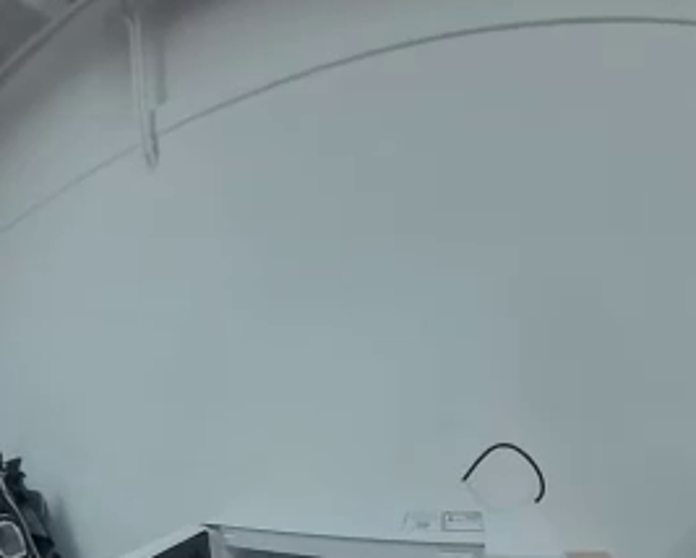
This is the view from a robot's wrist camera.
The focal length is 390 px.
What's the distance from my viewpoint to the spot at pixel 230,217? Around 113.9 cm
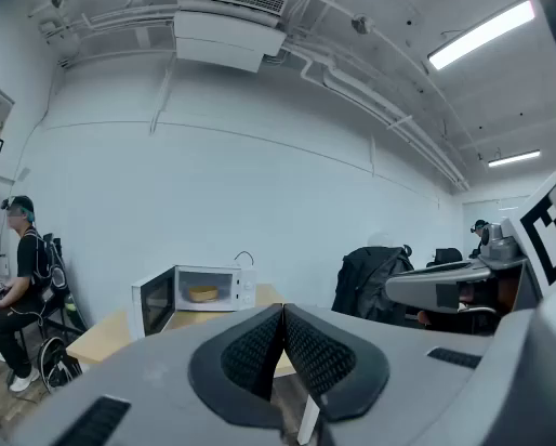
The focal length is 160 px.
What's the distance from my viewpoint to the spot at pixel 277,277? Around 144.6 cm
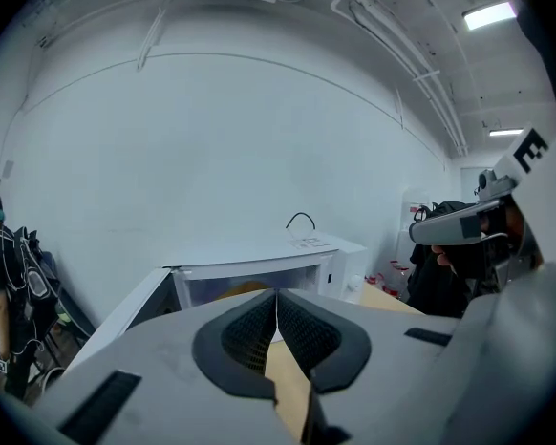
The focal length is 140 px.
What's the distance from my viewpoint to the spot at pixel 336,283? Around 30.9 cm
